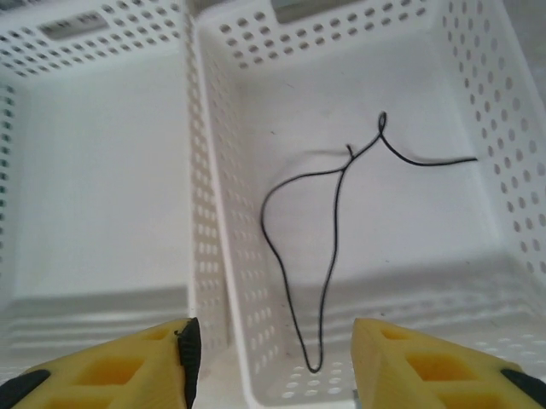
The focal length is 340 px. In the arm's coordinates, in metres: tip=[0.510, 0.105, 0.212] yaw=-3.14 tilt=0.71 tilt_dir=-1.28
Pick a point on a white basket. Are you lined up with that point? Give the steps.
White basket: at (442, 257)
Going straight down, the gripper lands at: (329, 300)
Error right in the image ≈ 0.091 m
Error up in the image ≈ 0.034 m
Image right, in the arm's axes = (cos(yaw), sin(yaw)) = (cos(-3.14), sin(-3.14)) = (-1.000, -0.002)
Image up, in the arm's axes = (-sin(yaw), cos(yaw)) = (0.002, -1.000)
Move = error right × image right + error up × image up = 0.091 × (-1.000, -0.002) + 0.034 × (0.002, -1.000) = (-0.091, -0.034) m
New position = tip + move = (0.510, 0.105) + (-0.091, -0.034) = (0.419, 0.071) m
Length of the move = √((-0.091)² + (-0.034)²) = 0.097 m
Lined up (within 0.02 m)? 0.097 ≥ 0.02, so no
